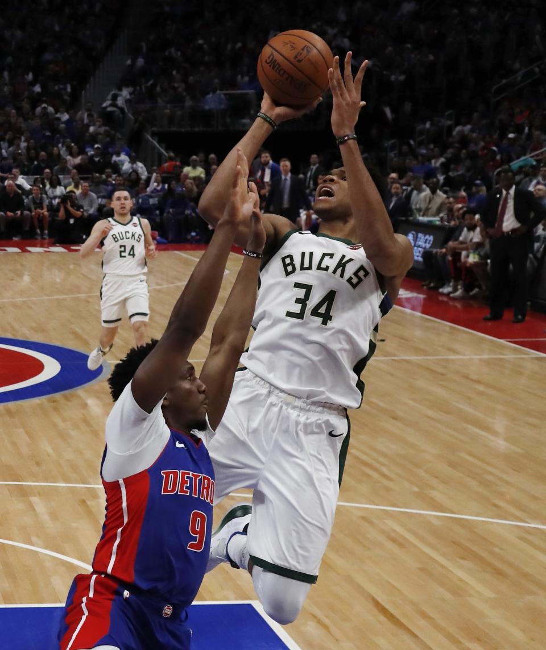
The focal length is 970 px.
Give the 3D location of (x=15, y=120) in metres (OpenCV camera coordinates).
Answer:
(-6.37, -5.07, 23.94)

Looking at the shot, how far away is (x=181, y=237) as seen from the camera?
2230cm

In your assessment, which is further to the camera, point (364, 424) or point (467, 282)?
point (467, 282)

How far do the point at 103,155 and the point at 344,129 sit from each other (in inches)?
782

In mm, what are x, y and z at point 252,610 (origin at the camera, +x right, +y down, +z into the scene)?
(-103, 1452, 4918)

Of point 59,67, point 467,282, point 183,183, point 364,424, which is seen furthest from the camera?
point 59,67

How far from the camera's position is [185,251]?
2083cm

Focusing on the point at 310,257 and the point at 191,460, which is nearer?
the point at 191,460

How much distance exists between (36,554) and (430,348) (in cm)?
708

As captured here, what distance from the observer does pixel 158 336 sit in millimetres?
11438

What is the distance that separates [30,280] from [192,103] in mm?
10480

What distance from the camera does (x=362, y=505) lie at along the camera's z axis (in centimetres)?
650

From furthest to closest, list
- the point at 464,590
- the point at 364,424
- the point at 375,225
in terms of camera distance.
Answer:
the point at 364,424 > the point at 464,590 > the point at 375,225

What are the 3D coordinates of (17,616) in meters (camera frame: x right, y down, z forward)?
(-1.24, 1.42, 4.70)

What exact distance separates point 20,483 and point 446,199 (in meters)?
12.2

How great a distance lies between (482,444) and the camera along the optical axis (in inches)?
314

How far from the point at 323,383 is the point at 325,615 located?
1.36 meters

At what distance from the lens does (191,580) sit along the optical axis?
10.6 feet

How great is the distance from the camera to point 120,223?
10.1 meters

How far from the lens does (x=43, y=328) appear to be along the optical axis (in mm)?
12102

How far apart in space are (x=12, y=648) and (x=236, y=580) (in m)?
1.38

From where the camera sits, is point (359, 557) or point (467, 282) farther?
point (467, 282)

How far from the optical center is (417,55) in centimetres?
2644
